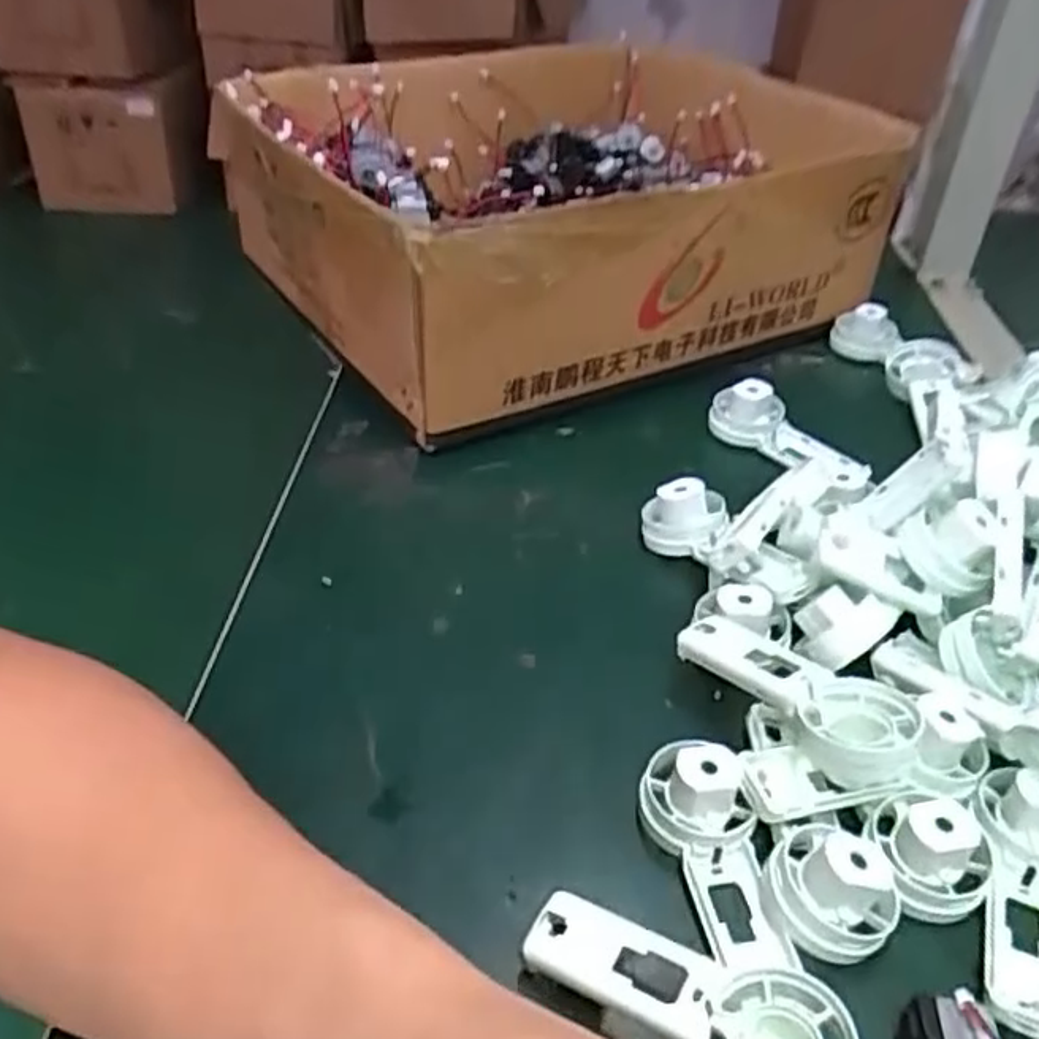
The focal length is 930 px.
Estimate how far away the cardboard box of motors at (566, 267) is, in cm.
63.1
